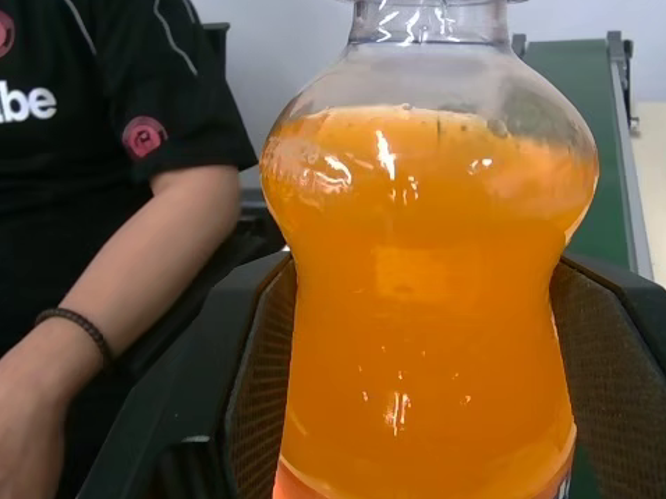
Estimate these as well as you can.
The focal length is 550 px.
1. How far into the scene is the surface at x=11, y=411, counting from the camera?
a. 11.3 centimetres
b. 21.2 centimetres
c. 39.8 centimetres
c. 39.8 centimetres
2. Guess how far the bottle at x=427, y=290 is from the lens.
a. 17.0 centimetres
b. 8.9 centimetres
b. 8.9 centimetres
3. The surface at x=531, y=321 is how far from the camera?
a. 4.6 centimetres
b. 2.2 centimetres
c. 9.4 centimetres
c. 9.4 centimetres
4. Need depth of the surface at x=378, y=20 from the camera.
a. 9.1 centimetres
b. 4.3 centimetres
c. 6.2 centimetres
a. 9.1 centimetres
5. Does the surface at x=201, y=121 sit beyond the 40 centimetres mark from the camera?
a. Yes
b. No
a. Yes
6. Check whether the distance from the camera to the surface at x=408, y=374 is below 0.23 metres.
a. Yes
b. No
a. Yes
